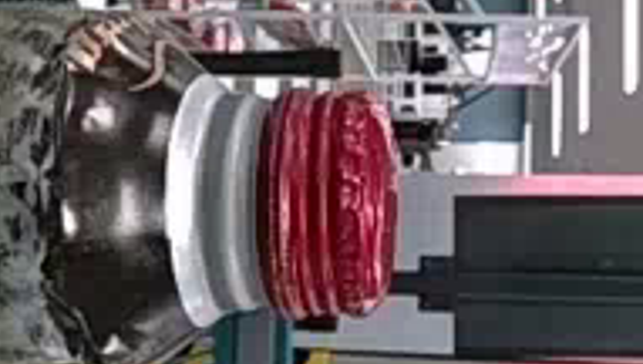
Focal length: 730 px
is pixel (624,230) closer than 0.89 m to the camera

No.

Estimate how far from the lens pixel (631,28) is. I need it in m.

6.01

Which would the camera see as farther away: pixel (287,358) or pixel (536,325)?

pixel (536,325)

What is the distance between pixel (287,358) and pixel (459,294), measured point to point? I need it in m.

0.95

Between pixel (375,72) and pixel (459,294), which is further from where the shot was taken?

pixel (375,72)

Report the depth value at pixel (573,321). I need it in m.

1.47

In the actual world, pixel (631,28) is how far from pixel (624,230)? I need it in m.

5.15

